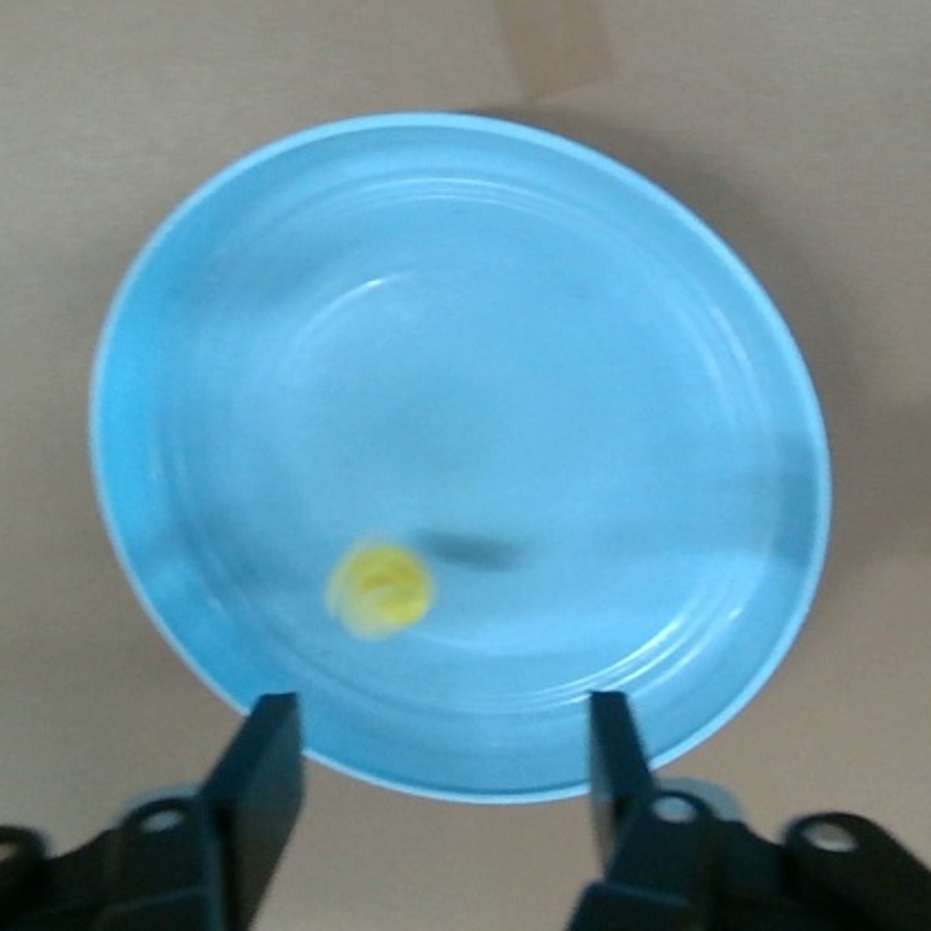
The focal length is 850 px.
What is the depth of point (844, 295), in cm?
21.0
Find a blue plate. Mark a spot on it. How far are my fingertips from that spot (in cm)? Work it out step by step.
Where the fingertips would meet: pixel (445, 735), depth ≈ 16.4 cm
Blue plate: pixel (514, 317), depth ≈ 22.2 cm
Ahead = object depth - fingertip depth = 22.2 - 16.4 = 5.8 cm
Right of the fingertips ≈ 1.5 cm
Down from the fingertips ≈ -8.7 cm
Straight-line distance = √(ahead² + right² + down²) = √(5.8² + 1.5² + (-8.7)²) = 10.6 cm
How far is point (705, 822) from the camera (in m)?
0.11
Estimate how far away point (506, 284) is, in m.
0.22
